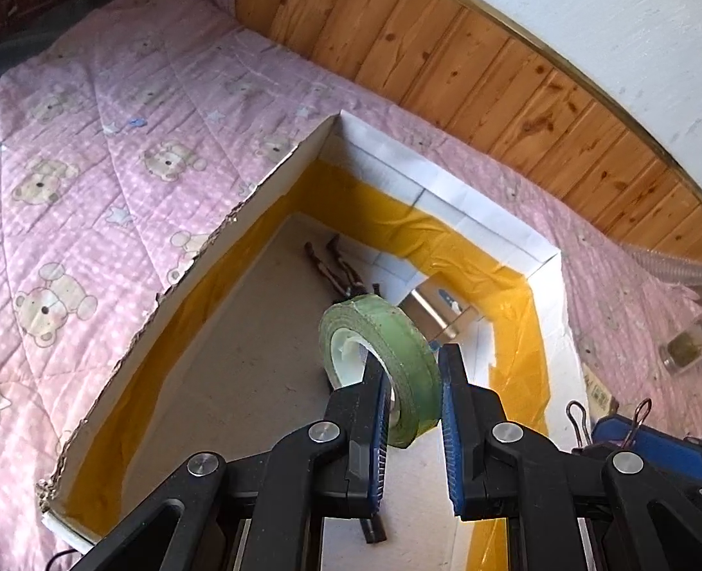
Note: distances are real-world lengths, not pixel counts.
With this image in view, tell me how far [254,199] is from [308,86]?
426 millimetres

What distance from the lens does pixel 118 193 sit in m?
0.298

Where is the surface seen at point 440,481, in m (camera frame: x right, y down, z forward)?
(0.062, 0.149, 0.269)

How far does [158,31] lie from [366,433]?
0.610m

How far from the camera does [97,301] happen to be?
242 mm

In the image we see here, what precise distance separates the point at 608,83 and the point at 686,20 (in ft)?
0.678

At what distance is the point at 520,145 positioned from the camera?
0.633 meters

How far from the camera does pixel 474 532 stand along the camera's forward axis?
230mm

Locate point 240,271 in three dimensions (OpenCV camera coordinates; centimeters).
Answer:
(-7.9, -0.9, 27.5)

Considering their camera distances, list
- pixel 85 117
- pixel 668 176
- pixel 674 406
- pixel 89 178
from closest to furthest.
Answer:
pixel 89 178
pixel 85 117
pixel 674 406
pixel 668 176

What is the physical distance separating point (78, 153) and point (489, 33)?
1.934 ft

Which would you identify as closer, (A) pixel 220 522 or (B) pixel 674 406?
(A) pixel 220 522

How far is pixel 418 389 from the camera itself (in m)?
0.102

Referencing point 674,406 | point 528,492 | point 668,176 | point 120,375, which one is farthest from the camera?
point 668,176

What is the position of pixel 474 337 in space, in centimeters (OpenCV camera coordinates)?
(11.8, 5.2, 37.0)

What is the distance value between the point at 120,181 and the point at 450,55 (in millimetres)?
524

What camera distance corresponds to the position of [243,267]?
28.1 centimetres

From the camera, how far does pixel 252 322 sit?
0.290 m

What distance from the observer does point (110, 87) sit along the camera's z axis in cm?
36.2

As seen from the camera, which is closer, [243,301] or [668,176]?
[243,301]

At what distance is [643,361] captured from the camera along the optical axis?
49.0 cm

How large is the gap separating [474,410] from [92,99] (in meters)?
0.472

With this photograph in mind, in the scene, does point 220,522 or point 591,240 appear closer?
point 220,522
